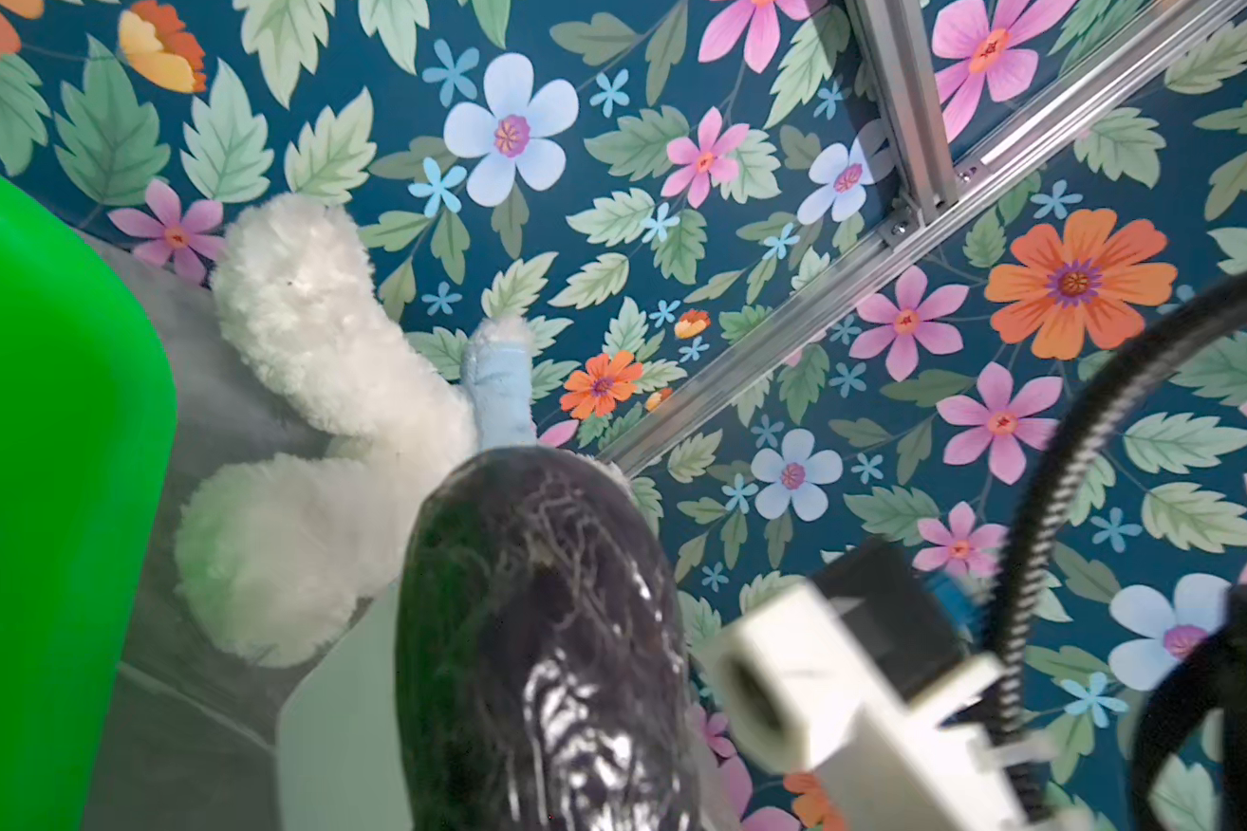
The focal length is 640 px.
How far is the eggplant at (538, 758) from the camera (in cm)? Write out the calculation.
Real span: about 3.4 cm
Opposite edges: (402, 767), (688, 749)
Span in pixels = sqrt((688 - 402)^2 + (767 - 749)^2) = 287 px
Distance = focal length * real span / span in pixels = 640 * 3.4 / 287 = 7.6 cm
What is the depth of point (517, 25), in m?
0.35
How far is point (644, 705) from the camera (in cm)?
7.5
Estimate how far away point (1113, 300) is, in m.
0.50
